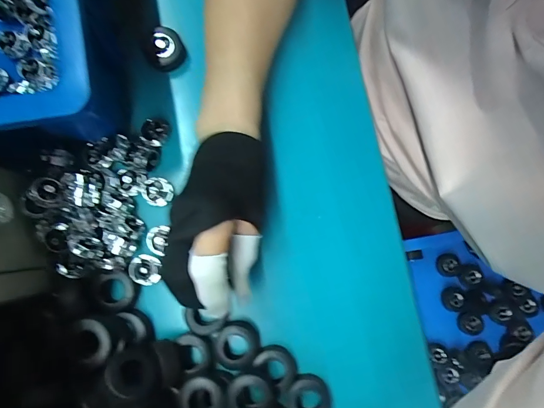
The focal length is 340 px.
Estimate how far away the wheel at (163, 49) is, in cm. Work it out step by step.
Edges: (166, 27), (166, 72)
Actual span ≈ 4.2 cm
Apparent span = 72 − 27 = 45 px
Distance from the camera = focal length × actual span ÷ apparent span = 340 × 4.2 ÷ 45 = 31.7 cm
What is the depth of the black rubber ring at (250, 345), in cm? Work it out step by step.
Edges: (237, 320), (237, 370)
Actual span ≈ 4.3 cm
Apparent span = 370 − 320 = 50 px
Distance from the camera = focal length × actual span ÷ apparent span = 340 × 4.3 ÷ 50 = 29.2 cm
